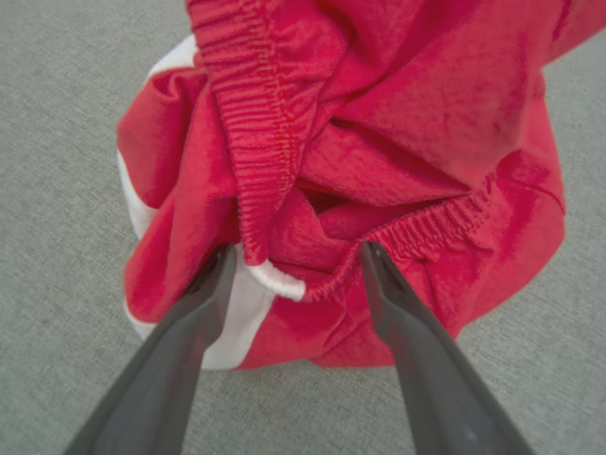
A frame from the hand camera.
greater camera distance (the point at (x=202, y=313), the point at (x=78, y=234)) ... point at (x=78, y=234)
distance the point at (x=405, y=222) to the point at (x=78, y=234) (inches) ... 5.5
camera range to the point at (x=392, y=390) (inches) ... 5.0
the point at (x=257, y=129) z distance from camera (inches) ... 3.0
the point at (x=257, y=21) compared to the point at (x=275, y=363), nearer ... point at (x=257, y=21)
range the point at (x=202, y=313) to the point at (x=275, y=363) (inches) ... 2.1
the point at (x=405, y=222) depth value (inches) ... 4.4
